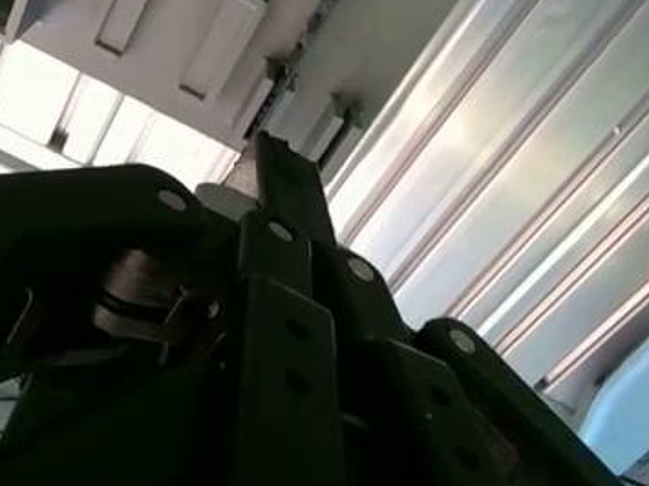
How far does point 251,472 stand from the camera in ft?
0.234

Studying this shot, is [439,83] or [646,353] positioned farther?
[646,353]

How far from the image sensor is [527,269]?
41.3 cm

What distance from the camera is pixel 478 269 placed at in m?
0.412

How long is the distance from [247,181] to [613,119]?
263mm

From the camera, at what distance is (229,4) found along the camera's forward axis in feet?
1.018

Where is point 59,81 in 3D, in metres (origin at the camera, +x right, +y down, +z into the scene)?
(-0.131, -0.080, 0.343)

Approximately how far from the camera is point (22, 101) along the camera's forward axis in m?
0.348

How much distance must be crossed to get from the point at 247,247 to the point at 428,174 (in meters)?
0.273

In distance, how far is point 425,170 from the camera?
37.7 cm

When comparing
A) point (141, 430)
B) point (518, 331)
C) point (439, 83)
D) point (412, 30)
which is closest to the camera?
point (141, 430)

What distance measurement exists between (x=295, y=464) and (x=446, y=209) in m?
0.324

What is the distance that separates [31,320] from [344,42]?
0.846ft

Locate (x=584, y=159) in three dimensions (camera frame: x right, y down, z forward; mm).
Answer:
(127, -41, 377)

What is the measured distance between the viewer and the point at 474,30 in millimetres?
338

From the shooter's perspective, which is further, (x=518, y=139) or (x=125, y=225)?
(x=518, y=139)

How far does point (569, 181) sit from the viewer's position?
38.3cm

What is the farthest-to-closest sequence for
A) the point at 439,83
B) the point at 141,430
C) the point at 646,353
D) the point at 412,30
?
1. the point at 646,353
2. the point at 439,83
3. the point at 412,30
4. the point at 141,430

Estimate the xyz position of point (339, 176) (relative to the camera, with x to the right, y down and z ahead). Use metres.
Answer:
(0.007, -0.034, 0.377)

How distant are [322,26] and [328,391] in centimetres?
26.4

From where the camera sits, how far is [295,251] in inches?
4.91

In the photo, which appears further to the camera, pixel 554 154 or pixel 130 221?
pixel 554 154
